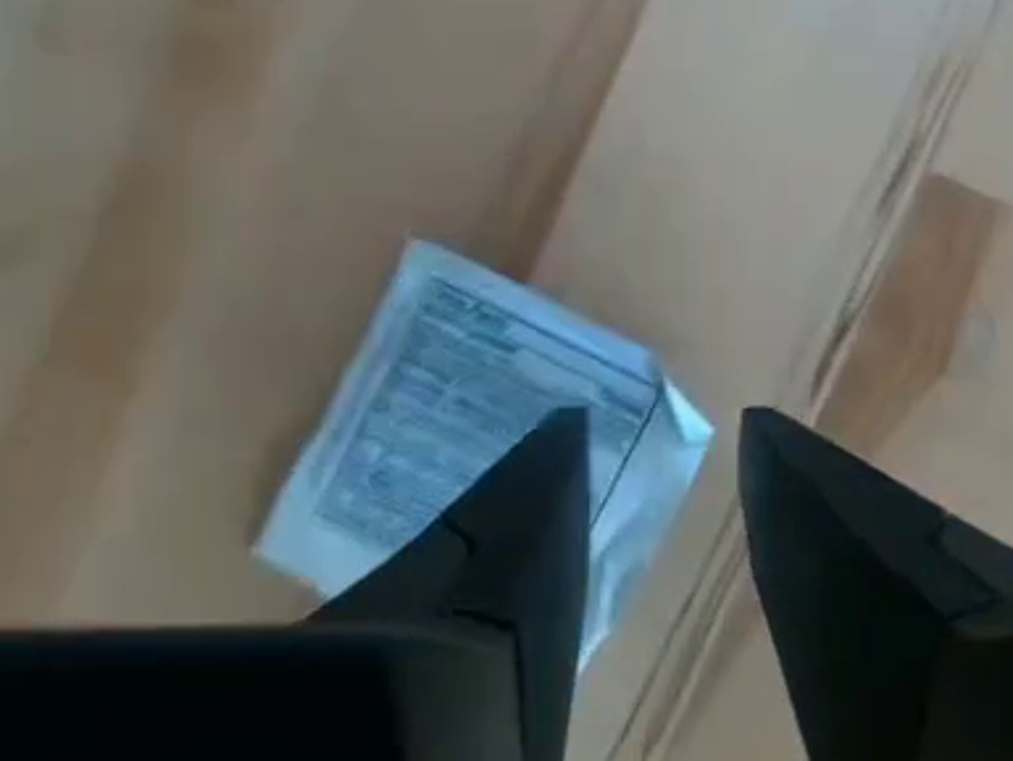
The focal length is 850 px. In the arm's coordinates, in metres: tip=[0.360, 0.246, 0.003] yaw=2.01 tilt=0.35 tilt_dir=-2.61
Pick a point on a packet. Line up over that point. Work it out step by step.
Packet: at (427, 430)
Where the gripper would land: (675, 424)
Error right in the image ~ -0.034 m
Error up in the image ~ 0.000 m
Image right, in the arm's axes = (cos(yaw), sin(yaw)) = (cos(2.01), sin(2.01)) = (-0.425, 0.905)
Image up, in the arm's axes = (-sin(yaw), cos(yaw)) = (-0.905, -0.425)
Move = error right * image right + error up * image up = -0.034 * (-0.425, 0.905) + 0.000 * (-0.905, -0.425) = (0.014, -0.031) m
Target = tip + move = (0.360, 0.246) + (0.014, -0.031) = (0.374, 0.215) m
Length of the move = sqrt(0.014**2 + (-0.031)**2) = 0.034 m
Lined up already (within 0.02 m)? 0.034 >= 0.02, so no
